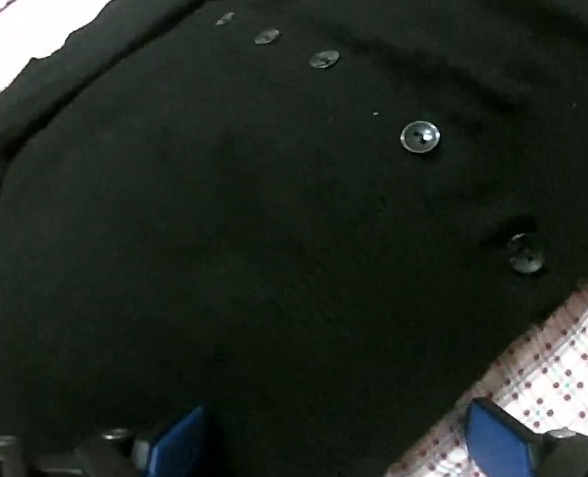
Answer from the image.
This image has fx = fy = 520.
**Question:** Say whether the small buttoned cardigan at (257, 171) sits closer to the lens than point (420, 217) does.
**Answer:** No.

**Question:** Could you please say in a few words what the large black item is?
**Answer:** A black buttoned garment

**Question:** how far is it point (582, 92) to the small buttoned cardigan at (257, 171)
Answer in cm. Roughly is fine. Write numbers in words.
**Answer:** Twelve centimetres.

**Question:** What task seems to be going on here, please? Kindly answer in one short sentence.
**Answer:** The gripper seems to be about to handle or fold a garment laid out flat.

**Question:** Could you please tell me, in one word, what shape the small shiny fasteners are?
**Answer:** Round

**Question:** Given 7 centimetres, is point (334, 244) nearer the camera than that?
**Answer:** No.

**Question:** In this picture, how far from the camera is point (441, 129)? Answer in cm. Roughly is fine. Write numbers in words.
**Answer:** Sixteen centimetres.

